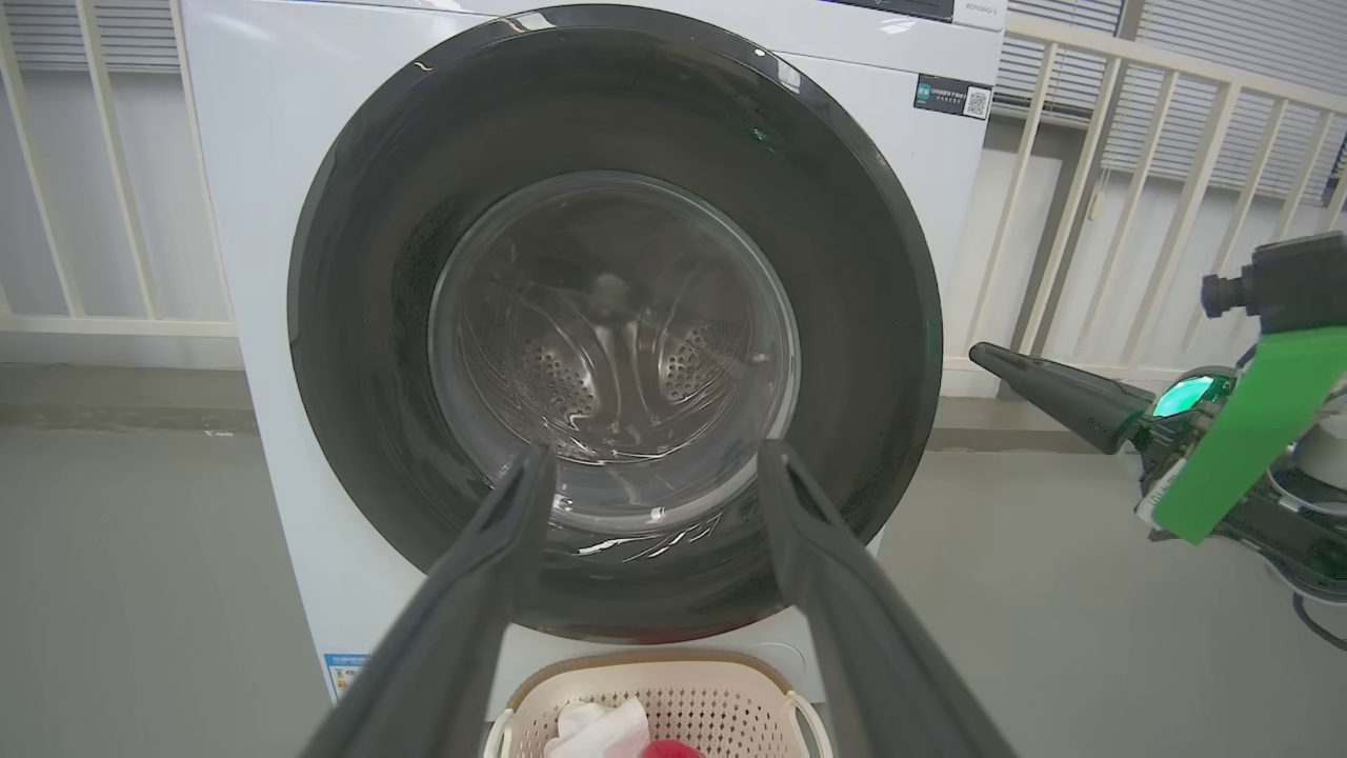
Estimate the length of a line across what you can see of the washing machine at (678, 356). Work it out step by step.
Real span ≈ 56.1 cm
Opposite edges: (243, 356), (940, 356)
Span in the image = 940 - 243 = 697 px
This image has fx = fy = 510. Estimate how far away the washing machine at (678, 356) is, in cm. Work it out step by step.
Distance from the camera = focal length × real span / span in the image = 510 × 56.1 / 697 = 41.0 cm
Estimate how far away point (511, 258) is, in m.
0.425
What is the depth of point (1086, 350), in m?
1.558
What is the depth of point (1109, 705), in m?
0.756
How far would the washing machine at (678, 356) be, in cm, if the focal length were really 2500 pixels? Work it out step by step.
Distance from the camera = focal length × real span / span in the image = 2500 × 56.1 / 697 = 201.2 cm
